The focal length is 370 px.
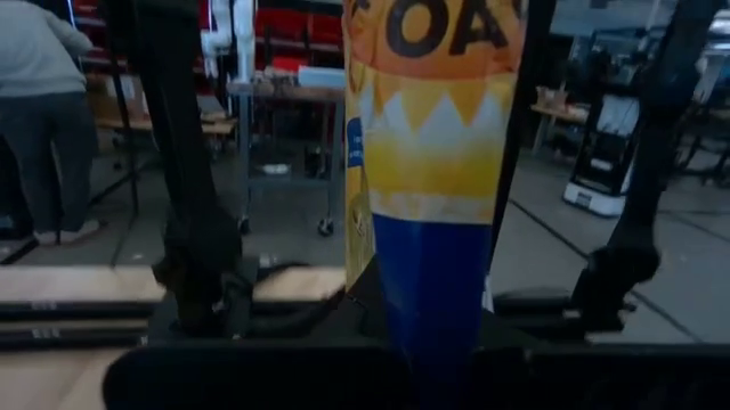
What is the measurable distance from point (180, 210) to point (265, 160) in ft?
7.872

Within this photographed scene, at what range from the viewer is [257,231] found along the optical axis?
8.268ft

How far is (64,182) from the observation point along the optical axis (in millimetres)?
2186

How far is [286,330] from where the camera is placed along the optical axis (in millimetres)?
499

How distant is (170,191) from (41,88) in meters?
2.152

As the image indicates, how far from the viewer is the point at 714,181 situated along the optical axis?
16.768 ft

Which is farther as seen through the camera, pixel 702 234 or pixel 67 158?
pixel 702 234

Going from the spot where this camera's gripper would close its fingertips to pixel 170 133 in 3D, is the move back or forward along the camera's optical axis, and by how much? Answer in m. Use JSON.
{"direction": "forward", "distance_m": 0.275}

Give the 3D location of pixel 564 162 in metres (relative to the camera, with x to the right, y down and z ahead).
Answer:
(2.792, -0.657, 5.215)

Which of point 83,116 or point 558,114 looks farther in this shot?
point 558,114

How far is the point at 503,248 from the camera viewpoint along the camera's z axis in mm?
2834

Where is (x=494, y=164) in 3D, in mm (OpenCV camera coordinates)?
(21, -7, 60)

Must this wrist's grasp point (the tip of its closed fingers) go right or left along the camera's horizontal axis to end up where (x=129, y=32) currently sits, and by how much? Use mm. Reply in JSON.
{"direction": "left", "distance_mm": 233}

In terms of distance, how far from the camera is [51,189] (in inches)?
85.28

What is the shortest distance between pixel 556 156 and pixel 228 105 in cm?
454.3

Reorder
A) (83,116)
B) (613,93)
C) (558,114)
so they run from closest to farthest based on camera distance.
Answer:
(83,116), (613,93), (558,114)

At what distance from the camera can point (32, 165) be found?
204.5cm

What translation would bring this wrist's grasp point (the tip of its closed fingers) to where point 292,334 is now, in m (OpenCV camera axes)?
(-0.112, 0.153, 0.393)

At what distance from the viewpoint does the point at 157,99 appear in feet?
1.221

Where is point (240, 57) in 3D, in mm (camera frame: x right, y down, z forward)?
(-749, -889, 2159)

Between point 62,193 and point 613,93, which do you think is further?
point 613,93

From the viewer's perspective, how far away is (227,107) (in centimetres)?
250.3

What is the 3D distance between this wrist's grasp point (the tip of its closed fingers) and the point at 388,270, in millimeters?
41

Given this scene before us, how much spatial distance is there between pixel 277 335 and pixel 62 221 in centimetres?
250.0

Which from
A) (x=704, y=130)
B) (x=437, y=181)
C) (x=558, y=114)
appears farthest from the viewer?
(x=704, y=130)

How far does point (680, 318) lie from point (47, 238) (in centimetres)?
387.5

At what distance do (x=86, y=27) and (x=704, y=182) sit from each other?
770.1 centimetres
